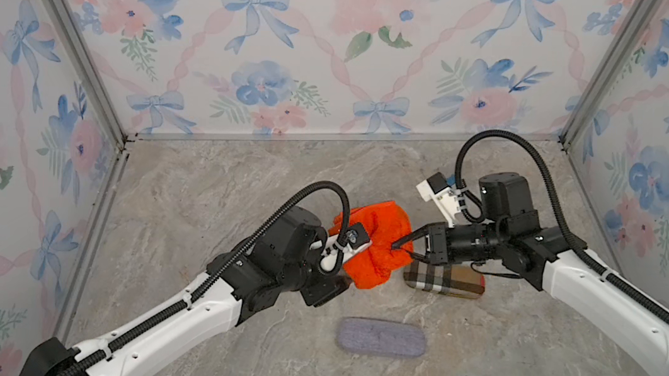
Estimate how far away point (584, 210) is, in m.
1.10
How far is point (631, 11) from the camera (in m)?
0.98
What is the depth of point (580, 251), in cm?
58.8
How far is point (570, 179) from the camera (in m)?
1.16
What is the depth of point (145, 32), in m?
1.04
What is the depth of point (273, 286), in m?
0.60
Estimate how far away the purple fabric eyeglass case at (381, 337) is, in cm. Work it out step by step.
Actual size ≈ 17.1 cm
Endpoints: (335, 332), (427, 342)
Size in the image = √((427 − 335)² + (342 − 332)²) = 93 px
Focal length ≈ 470 px
Distance from the camera = focal length × actual size ÷ size in the image = 470 × 17.1 ÷ 93 = 86.4 cm
